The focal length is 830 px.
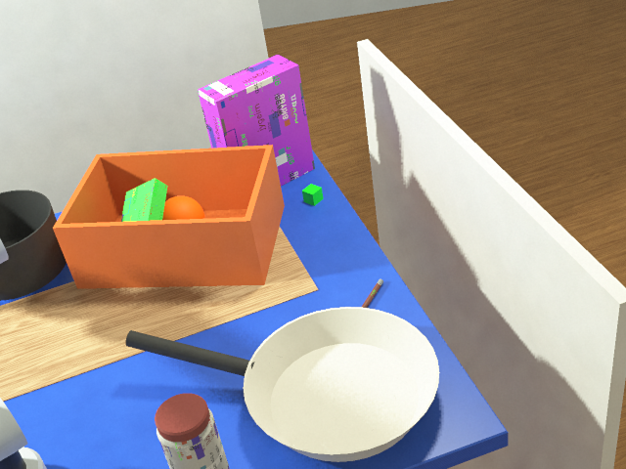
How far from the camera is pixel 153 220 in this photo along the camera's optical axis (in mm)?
1260

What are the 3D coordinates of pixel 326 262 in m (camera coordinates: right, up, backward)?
(0.020, -0.042, -1.266)

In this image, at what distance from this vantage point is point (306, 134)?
4.686 feet

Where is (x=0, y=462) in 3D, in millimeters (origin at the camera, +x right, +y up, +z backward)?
(-352, -257, -934)

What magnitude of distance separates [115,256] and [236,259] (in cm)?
18.4

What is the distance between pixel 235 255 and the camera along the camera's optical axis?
121.2 cm

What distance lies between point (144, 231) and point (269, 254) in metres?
0.195

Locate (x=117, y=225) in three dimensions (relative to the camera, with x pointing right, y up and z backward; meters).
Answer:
(-0.283, 0.013, -1.204)

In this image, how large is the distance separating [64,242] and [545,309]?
0.693 metres

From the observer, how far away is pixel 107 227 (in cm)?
120.8

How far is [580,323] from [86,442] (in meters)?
0.625

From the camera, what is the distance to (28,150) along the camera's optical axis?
5.436 feet

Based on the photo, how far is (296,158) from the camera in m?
1.440

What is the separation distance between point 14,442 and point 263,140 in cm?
64.8

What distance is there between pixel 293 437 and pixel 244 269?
11.96 inches

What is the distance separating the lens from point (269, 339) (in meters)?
1.087

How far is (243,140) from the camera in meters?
1.354

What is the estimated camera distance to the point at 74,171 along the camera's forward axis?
1.714 meters
